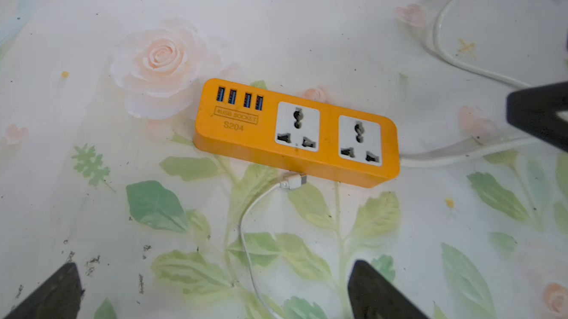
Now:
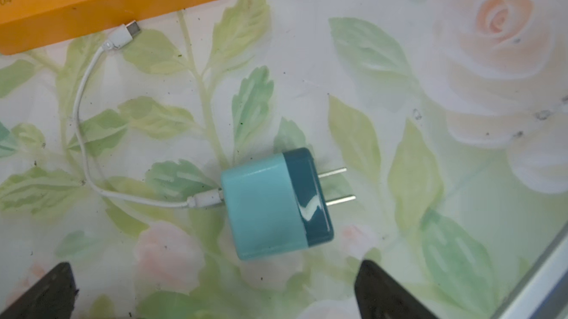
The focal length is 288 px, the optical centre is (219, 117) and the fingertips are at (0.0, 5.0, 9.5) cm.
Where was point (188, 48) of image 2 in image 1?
[337, 214]
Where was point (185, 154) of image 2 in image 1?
[319, 300]
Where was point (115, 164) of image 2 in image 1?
[261, 281]
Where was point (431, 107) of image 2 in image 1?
out of view
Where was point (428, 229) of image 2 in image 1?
out of view
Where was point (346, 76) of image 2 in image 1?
[448, 294]
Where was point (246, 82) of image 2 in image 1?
[375, 262]
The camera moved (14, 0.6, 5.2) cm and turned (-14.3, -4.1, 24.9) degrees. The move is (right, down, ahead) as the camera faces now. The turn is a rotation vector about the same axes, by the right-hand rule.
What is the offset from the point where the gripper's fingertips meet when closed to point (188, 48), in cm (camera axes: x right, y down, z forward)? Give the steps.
Match in image 1: (337, 214)
Lens distortion: small
With the camera's turn undone = (337, 214) rotated by (14.3, 4.1, -24.9) degrees = (373, 80)
Shift in x = 373 - 188 = 185 px
Pixels from centre = 373 - 219 = 154 px
Depth = (focal length × move right - pixels from centre × move ahead) / shift = (288 × 14 - 154 × 5.2) / 185 = (4032 - 800.8) / 185 = 3231.2 / 185 = 17.5 cm
Right of the camera ≈ -1.8 cm
Down from the camera ≈ -3.9 cm
From the fingertips = (right, down, depth) - fingertips = (-1.8, -3.9, 17.5) - (0.0, 5.0, 9.5) = (-1.8, -8.9, 8.0) cm
Between the fingers? no
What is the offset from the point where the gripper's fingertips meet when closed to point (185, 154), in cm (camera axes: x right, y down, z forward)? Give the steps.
Match in image 1: (319, 300)
Lens distortion: small
With the camera's turn undone = (319, 300) rotated by (14.3, 4.1, -24.9) degrees = (381, 161)
Shift in x = 381 - 185 = 196 px
Pixels from centre = 381 - 219 = 162 px
Depth = (focal length × move right - pixels from centre × move ahead) / shift = (288 × 14 - 162 × 5.2) / 196 = (4032 - 842.4) / 196 = 3189.6 / 196 = 16.3 cm
Right of the camera ≈ -1.9 cm
Down from the camera ≈ 1.9 cm
From the fingertips = (right, down, depth) - fingertips = (-1.9, 1.9, 16.3) - (0.0, 5.0, 9.5) = (-1.9, -3.1, 6.8) cm
Between the fingers? no
